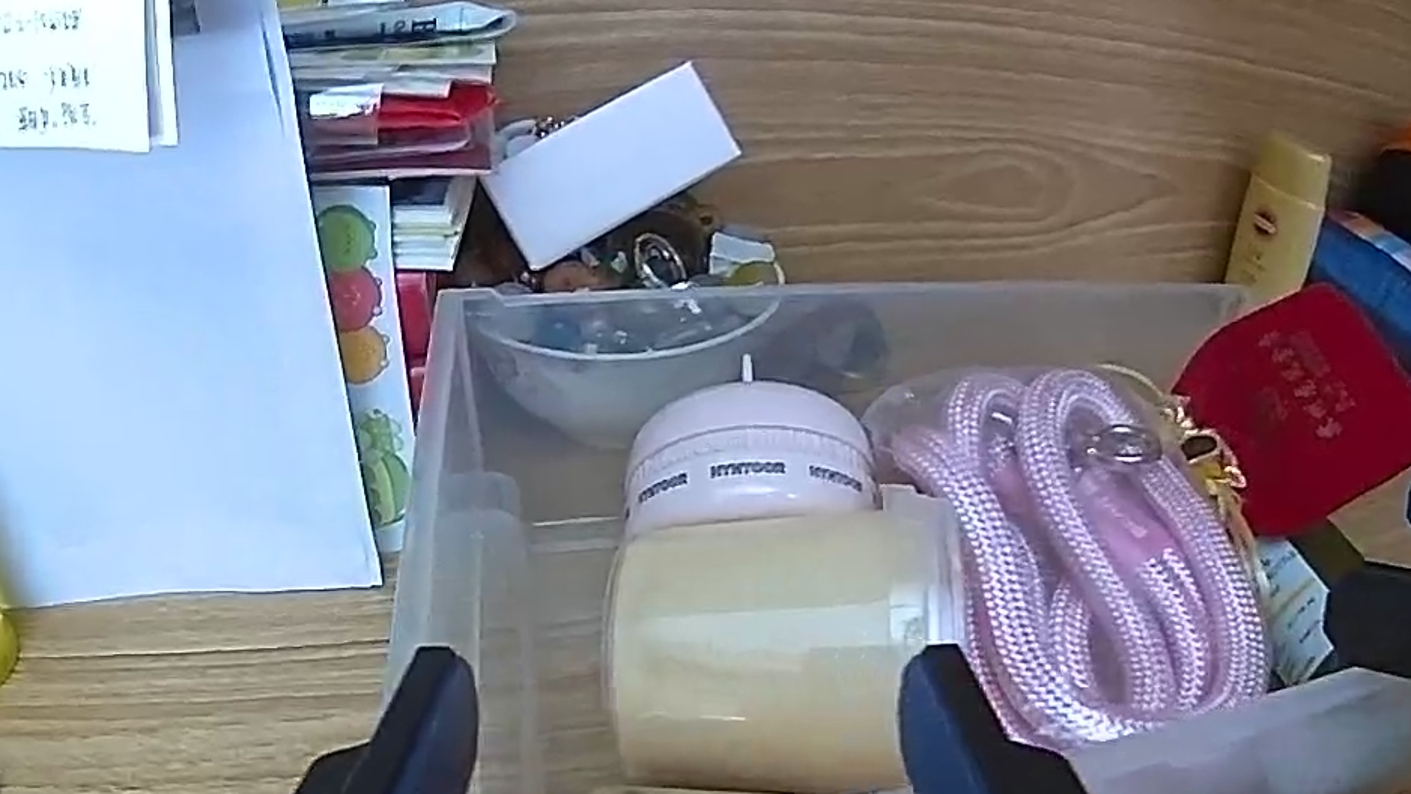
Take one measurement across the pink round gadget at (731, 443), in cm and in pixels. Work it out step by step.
Real span ≈ 5.4 cm
Opposite edges: (630, 456), (863, 427)
Span in pixels = √((863 − 630)² + (456 − 427)²) = 235 px
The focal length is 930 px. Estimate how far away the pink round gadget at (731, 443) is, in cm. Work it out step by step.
Depth = focal length × real span / span in pixels = 930 × 5.4 / 235 = 21.4 cm
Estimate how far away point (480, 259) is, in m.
0.27
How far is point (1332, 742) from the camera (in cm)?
14.1
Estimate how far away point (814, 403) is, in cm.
21.3
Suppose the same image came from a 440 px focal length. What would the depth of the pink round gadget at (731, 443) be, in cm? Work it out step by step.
Depth = focal length × real span / span in pixels = 440 × 5.4 / 235 = 10.1 cm
